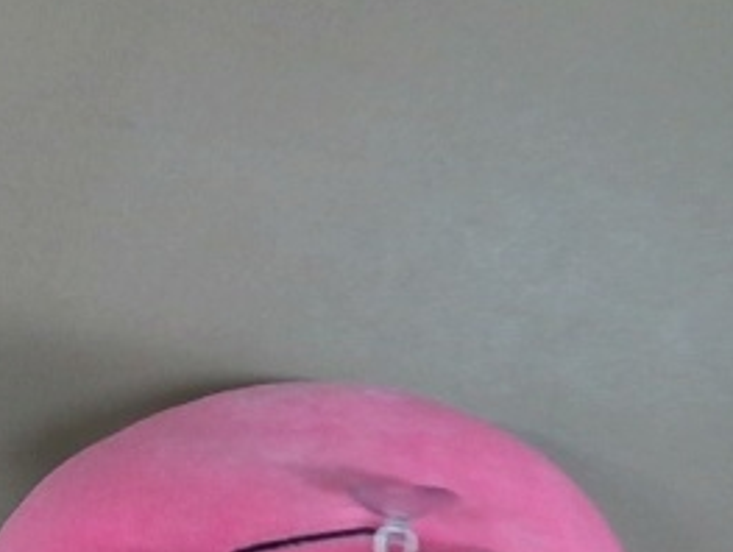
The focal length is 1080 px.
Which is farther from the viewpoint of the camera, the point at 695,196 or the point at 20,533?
the point at 695,196

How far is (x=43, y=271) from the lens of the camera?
13.26 inches

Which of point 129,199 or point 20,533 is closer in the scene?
point 20,533

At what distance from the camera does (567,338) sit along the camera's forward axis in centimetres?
34.7

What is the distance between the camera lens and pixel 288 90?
34.3cm

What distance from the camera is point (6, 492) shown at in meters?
0.33

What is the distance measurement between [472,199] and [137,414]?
12.5 centimetres

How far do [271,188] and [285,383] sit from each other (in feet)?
0.20

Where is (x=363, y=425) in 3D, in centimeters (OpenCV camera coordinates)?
(-0.1, 4.4, 31.2)

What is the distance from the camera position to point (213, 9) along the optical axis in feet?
1.12

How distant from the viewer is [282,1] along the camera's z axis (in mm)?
344

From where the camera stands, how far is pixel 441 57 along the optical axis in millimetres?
346

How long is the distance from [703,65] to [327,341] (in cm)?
14.3

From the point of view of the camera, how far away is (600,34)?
35.0 centimetres

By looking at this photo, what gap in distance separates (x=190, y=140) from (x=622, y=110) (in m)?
0.13

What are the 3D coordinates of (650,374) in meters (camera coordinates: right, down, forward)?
(0.090, 0.032, 0.349)

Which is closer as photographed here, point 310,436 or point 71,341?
point 310,436

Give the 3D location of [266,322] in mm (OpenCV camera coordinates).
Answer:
(-32, 15, 341)

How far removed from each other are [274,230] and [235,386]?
0.05m

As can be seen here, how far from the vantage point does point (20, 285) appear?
33.6cm

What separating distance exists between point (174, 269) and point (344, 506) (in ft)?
0.33
